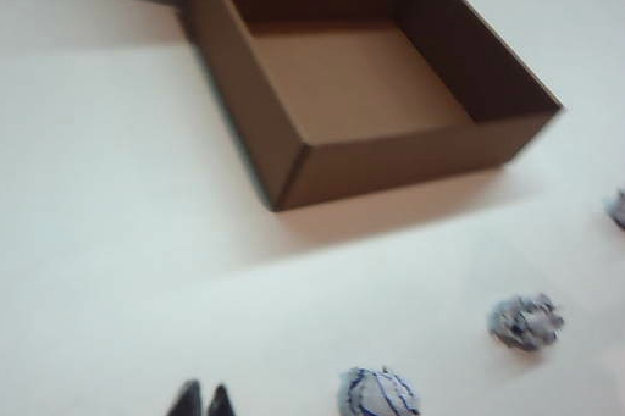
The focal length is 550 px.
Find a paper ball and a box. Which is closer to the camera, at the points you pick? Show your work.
Paper ball: pixel (379, 401), depth ~ 25.5 cm
Box: pixel (363, 78), depth ~ 44.9 cm
Compare the depths: 25.5 < 44.9
Answer: paper ball
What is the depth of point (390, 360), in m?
0.30
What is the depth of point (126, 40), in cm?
40.5
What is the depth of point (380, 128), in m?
0.42
